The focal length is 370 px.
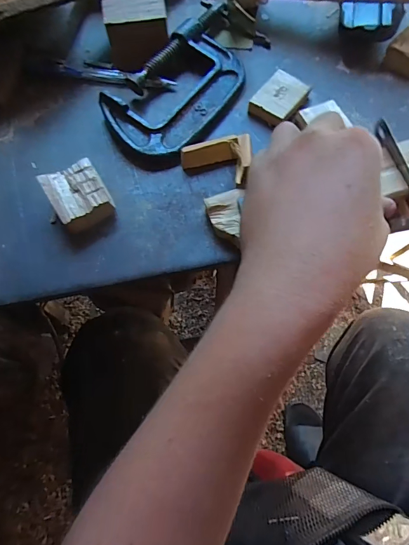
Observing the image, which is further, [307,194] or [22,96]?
[22,96]

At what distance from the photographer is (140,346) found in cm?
47.1

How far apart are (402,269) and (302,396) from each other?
1.253ft

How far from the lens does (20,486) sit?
2.758 ft

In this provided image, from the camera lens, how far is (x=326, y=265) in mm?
181

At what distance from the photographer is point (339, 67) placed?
1.096ft

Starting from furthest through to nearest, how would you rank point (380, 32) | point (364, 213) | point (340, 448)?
point (340, 448)
point (380, 32)
point (364, 213)

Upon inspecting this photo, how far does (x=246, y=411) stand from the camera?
185mm

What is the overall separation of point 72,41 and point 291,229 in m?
0.298

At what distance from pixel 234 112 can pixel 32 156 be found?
170 millimetres

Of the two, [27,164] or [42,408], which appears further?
[42,408]

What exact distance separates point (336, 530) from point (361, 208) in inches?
11.50

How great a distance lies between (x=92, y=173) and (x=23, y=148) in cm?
8.2

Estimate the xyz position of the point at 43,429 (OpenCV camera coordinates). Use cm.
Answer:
(-38.4, 37.3, 89.1)

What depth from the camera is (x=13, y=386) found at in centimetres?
82.4

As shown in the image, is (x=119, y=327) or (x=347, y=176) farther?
(x=119, y=327)

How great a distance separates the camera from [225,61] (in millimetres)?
323

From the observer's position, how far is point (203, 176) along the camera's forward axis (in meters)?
0.294

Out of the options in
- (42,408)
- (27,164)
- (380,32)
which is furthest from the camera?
(42,408)

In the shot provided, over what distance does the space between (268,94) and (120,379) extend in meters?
0.346

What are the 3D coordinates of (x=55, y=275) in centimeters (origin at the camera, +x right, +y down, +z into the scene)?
(-10.6, 0.2, 26.6)

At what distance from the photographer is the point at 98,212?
0.279 metres

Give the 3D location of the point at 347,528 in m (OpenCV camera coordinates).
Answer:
(0.124, 0.223, 0.326)
